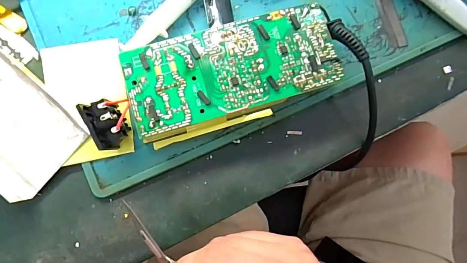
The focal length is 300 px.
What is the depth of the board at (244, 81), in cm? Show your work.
Opposite edges: (128, 100), (332, 40)
True size ≈ 14.0 cm
Apparent size = √((332 - 128)² + (100 - 40)²) = 213 px
Distance from the camera = focal length × true size / apparent size = 300 × 14.0 / 213 = 19.7 cm
